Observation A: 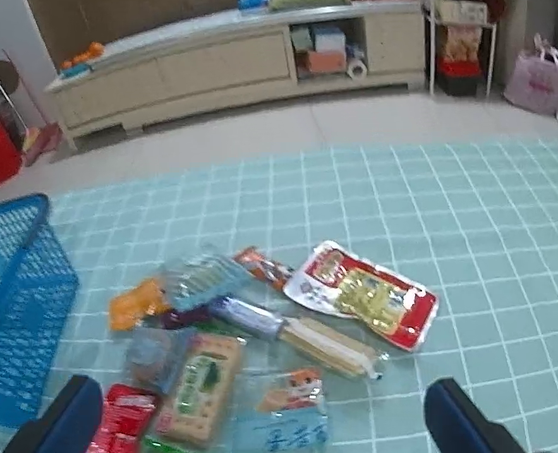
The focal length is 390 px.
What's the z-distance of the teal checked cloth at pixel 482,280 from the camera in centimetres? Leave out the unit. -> 35.4
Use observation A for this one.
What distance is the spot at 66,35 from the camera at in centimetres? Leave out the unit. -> 164.2
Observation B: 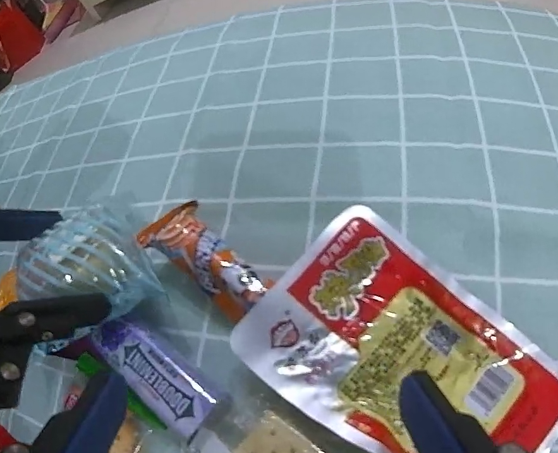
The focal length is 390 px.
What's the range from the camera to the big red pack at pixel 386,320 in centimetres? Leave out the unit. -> 13.6
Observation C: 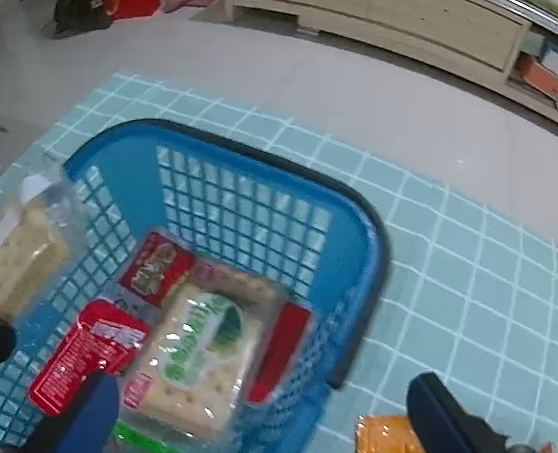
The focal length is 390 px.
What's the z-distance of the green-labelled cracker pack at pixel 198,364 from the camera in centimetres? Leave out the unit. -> 17.1
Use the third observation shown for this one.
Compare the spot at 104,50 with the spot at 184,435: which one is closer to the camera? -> spot at 184,435
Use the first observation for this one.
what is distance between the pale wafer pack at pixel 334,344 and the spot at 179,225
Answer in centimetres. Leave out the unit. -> 26.9
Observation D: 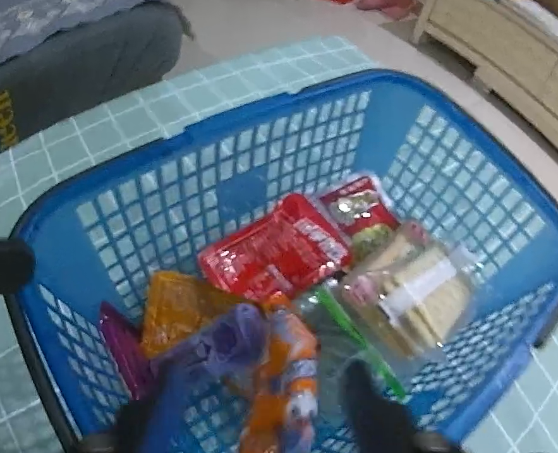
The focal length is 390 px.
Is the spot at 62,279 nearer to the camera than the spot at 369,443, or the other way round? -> spot at 369,443
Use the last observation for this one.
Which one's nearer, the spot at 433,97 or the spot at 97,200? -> spot at 97,200
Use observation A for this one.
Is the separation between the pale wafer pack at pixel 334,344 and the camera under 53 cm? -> Yes.
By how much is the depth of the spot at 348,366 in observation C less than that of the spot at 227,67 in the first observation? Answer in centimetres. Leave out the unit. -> 137.5
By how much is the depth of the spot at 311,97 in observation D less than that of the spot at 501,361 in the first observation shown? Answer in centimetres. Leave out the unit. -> 7.6
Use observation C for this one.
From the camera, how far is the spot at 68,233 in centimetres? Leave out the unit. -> 12.8
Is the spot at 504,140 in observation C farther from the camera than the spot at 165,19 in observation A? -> No.
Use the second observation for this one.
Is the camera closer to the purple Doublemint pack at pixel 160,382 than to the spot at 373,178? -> Yes.
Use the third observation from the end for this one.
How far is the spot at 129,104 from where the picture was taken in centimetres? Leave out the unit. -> 25.6
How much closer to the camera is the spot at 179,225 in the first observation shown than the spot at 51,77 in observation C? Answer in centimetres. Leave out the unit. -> 79.4
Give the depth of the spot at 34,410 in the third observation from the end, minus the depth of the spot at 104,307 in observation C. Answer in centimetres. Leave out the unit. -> -6.4
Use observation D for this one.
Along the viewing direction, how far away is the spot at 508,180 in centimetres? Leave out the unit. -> 20.6
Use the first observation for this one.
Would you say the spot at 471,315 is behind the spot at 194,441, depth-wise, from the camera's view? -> Yes.
